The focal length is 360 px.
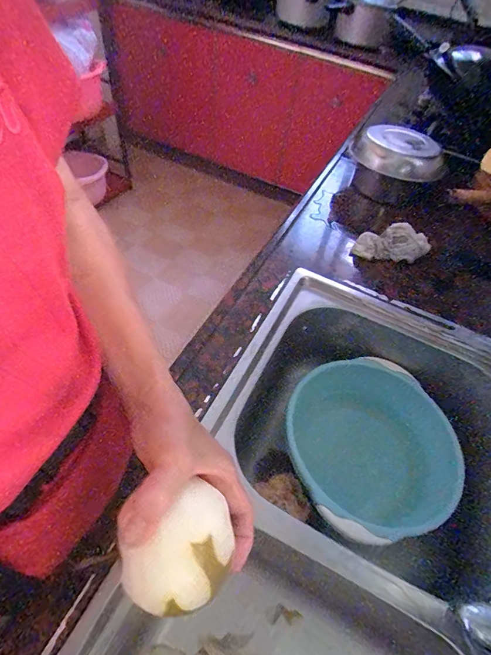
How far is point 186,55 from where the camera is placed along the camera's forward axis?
5.674ft

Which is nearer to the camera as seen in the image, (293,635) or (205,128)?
(293,635)

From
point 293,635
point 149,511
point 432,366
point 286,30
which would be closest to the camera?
point 149,511

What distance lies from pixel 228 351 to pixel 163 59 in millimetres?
1858

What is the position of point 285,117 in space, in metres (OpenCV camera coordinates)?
(0.179, -0.952, 1.650)

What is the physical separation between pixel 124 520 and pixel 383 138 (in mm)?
788

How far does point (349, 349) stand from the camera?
631 millimetres

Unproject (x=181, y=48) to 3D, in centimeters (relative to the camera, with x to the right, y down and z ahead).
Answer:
(-30.4, -133.4, 174.4)

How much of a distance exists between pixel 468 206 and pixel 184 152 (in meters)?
1.61

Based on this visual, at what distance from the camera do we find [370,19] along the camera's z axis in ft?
4.38

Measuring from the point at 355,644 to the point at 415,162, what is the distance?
78.3cm

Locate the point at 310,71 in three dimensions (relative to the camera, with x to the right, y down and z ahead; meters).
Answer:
(0.271, -1.060, 1.510)

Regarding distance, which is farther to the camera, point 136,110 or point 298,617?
point 136,110

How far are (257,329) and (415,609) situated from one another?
366 mm

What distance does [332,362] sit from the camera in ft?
2.06

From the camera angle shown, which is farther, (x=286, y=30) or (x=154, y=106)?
(x=154, y=106)

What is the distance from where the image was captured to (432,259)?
63.3 centimetres

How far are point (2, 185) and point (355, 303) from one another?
530 millimetres

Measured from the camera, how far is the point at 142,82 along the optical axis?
1.79m

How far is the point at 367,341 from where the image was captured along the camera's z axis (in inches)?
24.62

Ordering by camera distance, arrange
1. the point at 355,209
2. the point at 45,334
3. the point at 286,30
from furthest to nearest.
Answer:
the point at 286,30 → the point at 355,209 → the point at 45,334

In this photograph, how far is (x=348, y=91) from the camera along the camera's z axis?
134.2 centimetres

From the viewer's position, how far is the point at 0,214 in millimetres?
198
